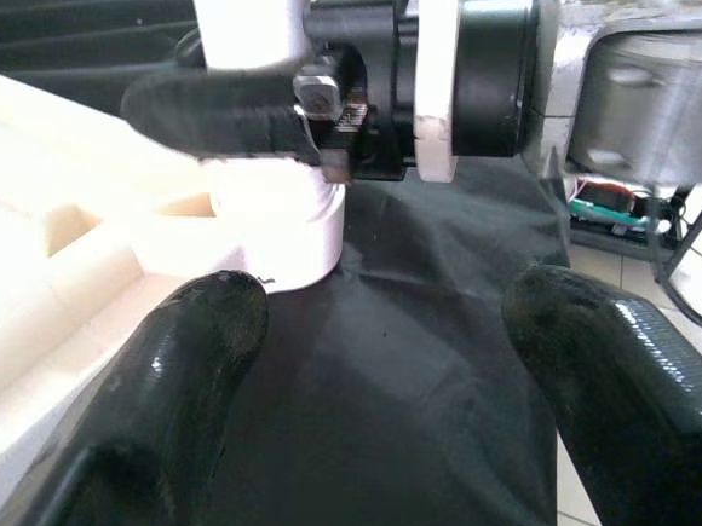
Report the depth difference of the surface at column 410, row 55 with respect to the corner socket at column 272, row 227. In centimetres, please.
-7.4 cm

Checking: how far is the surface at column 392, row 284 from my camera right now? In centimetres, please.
23.9 cm

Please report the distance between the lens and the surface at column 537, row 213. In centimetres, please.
28.4 cm

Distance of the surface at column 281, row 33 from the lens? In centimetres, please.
14.0 cm

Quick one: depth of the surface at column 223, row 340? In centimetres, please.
7.9 cm

